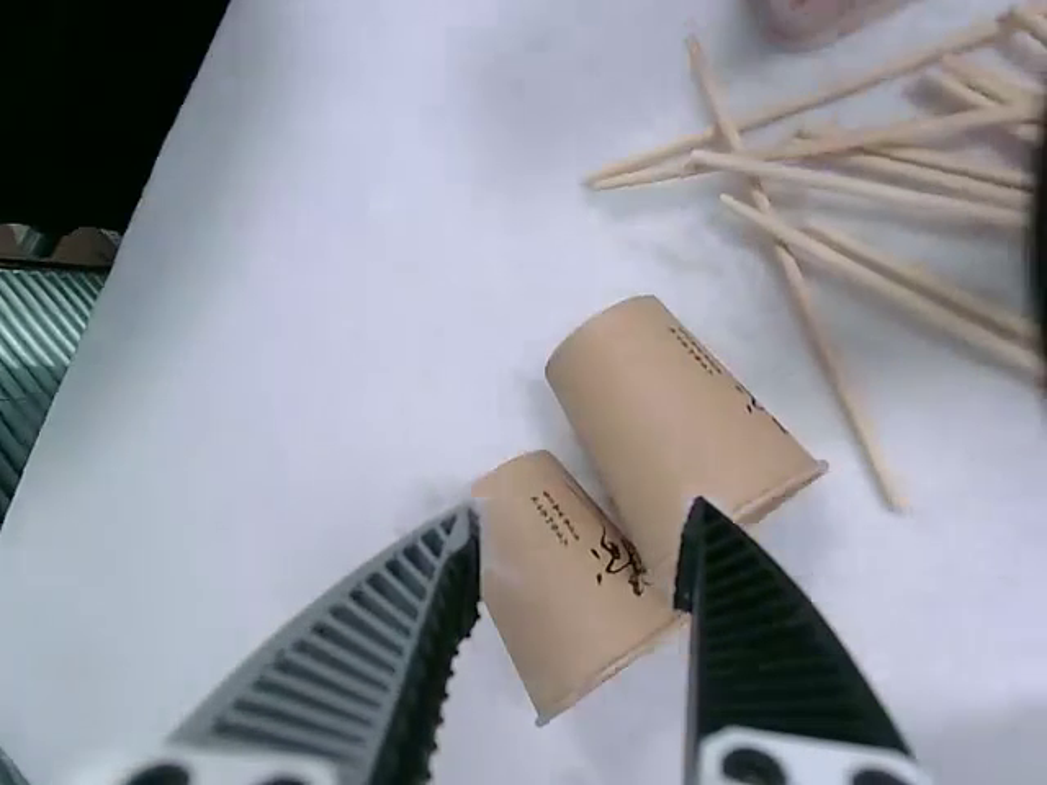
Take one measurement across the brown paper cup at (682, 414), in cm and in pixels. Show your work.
Actual span ≈ 5.3 cm
Opposite edges: (601, 478), (731, 376)
Apparent span = √((731 - 601)² + (478 - 376)²) = 165 px
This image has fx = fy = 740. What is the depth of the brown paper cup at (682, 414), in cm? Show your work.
Depth = focal length × actual span / apparent span = 740 × 5.3 / 165 = 23.8 cm
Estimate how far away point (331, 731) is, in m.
0.082
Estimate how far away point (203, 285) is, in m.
0.420
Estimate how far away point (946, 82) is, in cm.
25.1
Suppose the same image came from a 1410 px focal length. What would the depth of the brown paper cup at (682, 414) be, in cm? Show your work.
Depth = focal length × actual span / apparent span = 1410 × 5.3 / 165 = 45.3 cm
